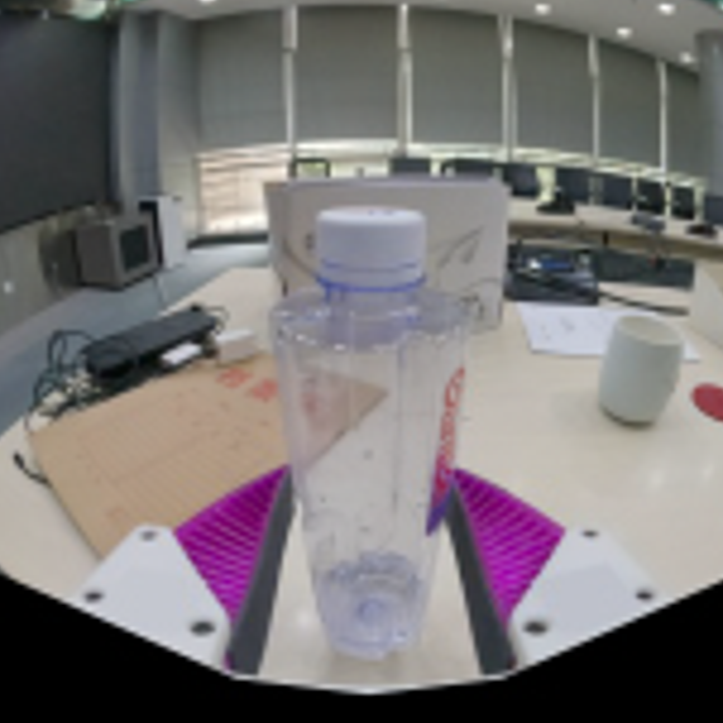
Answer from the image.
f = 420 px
Quick one: depth of the surface at x=485, y=423 (m)?
=> 0.41
How far is it from the white upright board seen at x=466, y=237 over to the white cup seen at x=639, y=371 (m)?
=> 0.29
For the log: distance between the surface at x=672, y=98 and the surface at x=83, y=323 (m)?
=> 7.93
What is the distance between the camera and the white upright board seen at x=466, y=237 (m)?
=> 0.53
Which one is farther, camera-wise: the white cup seen at x=639, y=371 or the surface at x=672, y=98?
=> surface at x=672, y=98
what is distance of the surface at x=600, y=146 to the camera
(in m)
=> 4.48
How far is the surface at x=485, y=423 from the surface at x=634, y=375 (m)?
=> 0.16
So how far away from us is the surface at x=64, y=79 in this picture (m)?
=> 2.42
